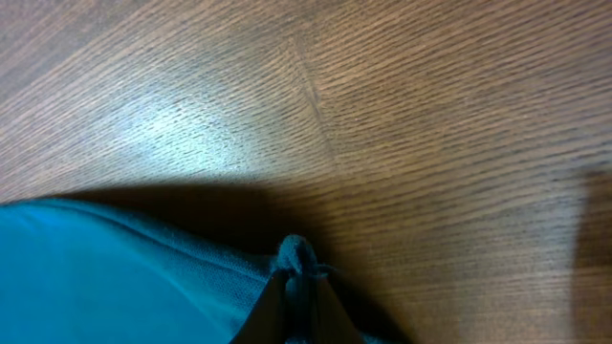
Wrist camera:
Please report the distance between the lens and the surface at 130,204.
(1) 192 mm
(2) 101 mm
1
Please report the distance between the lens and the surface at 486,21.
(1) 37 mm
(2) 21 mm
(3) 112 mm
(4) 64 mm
3
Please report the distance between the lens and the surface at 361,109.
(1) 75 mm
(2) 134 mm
2
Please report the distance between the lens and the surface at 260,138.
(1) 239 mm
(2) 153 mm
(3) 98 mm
2
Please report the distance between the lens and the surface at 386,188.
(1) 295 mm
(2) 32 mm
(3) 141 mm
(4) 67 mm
3
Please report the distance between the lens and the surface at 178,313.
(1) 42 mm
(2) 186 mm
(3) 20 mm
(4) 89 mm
2
